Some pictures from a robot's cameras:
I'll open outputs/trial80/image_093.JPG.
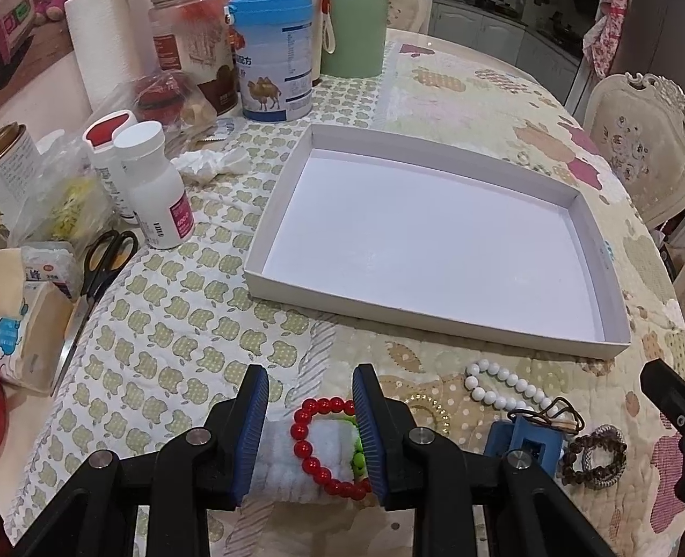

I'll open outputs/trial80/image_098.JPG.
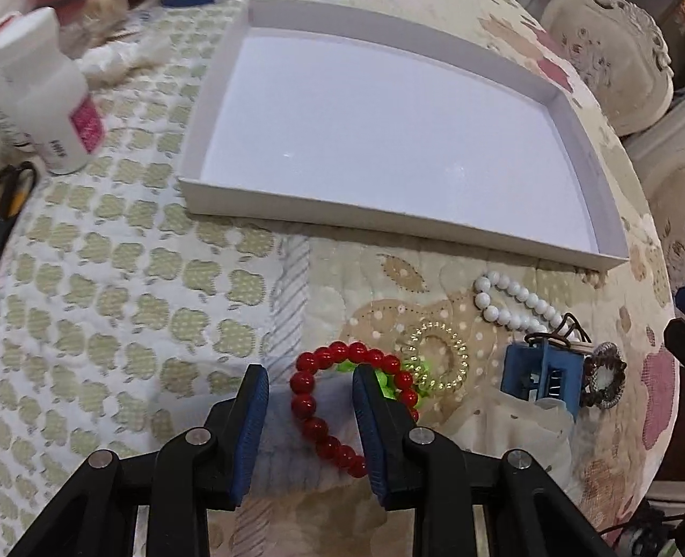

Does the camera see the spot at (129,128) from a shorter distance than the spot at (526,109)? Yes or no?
yes
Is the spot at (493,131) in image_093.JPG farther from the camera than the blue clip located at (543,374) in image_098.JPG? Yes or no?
yes
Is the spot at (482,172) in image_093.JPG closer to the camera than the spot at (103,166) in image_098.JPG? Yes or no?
no
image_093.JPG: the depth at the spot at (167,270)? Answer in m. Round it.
0.25 m
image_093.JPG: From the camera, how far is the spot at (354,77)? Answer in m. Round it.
0.50 m
